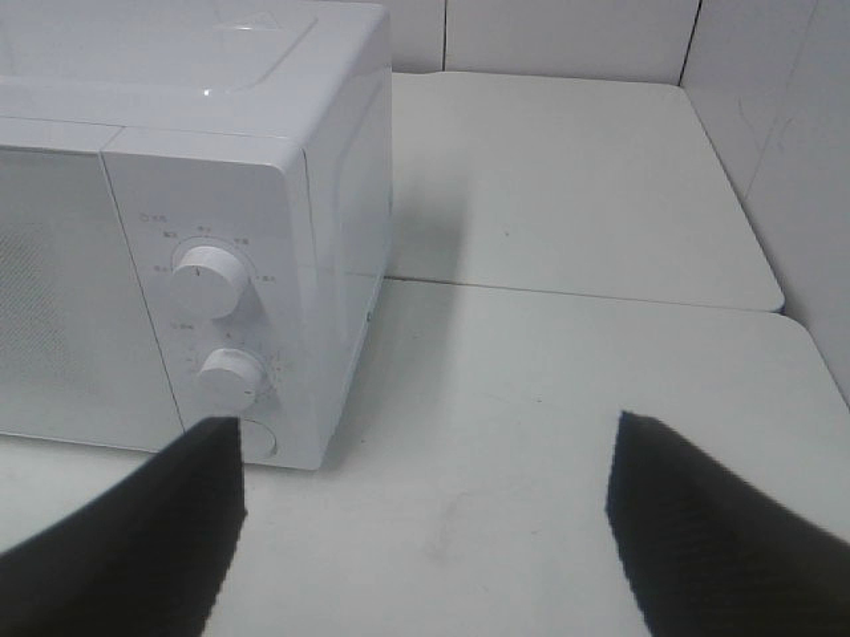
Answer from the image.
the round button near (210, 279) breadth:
34 millimeters
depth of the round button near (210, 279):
342 millimeters
